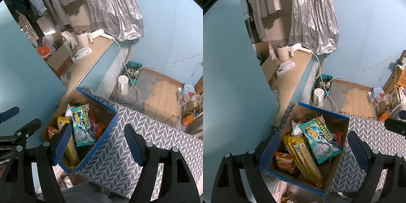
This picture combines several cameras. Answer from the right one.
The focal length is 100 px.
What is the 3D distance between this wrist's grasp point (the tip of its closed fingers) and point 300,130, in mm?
221

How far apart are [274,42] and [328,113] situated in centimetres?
120.3

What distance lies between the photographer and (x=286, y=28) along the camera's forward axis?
941 mm

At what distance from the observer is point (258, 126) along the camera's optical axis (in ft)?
1.09

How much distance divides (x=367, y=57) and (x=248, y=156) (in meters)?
1.40

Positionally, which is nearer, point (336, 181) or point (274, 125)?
point (336, 181)

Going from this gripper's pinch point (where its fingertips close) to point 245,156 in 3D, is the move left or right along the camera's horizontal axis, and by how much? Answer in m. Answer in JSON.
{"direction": "left", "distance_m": 0.065}

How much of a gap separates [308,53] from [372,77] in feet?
3.56

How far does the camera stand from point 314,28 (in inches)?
26.13

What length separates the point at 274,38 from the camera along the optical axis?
3.580 ft

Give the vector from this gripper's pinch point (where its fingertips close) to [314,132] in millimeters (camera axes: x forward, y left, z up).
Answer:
(184, -20, -66)

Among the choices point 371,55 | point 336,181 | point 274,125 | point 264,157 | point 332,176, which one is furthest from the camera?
point 371,55

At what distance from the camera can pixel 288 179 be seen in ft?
0.78

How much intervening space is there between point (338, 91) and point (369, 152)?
1425mm

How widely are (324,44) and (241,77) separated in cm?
82.6

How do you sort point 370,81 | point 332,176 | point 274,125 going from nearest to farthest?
point 332,176
point 274,125
point 370,81

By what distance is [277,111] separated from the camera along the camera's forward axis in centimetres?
45.5

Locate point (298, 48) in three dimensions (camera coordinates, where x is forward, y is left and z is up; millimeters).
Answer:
(789, 61, 488)

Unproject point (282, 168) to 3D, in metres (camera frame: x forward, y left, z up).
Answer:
(0.301, 0.092, -0.259)

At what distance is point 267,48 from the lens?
17.85 inches

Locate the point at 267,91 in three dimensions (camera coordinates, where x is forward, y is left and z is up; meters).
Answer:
(0.350, 0.144, 0.038)

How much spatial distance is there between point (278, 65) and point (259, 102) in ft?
1.35

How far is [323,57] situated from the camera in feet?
3.66

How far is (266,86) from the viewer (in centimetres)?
33.8

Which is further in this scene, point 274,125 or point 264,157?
point 274,125

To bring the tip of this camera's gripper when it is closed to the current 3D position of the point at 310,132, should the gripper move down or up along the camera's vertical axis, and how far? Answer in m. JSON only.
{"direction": "down", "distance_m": 0.066}

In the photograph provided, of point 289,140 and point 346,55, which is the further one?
point 346,55
